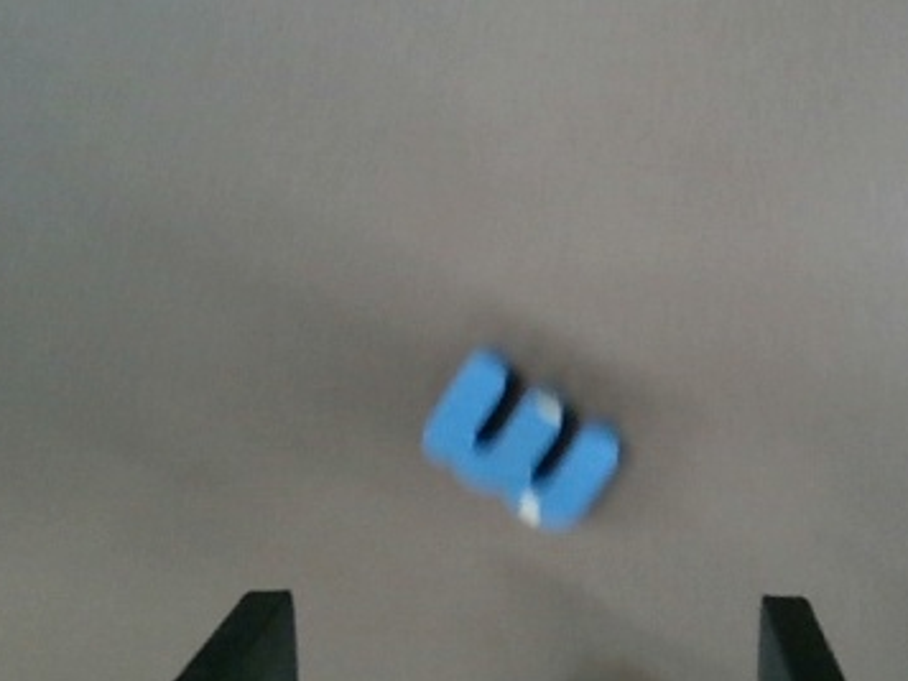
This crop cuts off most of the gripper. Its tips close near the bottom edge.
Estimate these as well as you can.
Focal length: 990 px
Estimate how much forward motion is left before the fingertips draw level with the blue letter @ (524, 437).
Looks like 1.6 inches.

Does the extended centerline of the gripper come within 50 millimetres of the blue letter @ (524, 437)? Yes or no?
Yes

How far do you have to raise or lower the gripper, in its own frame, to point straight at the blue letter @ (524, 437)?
You'd move 1.2 inches up.

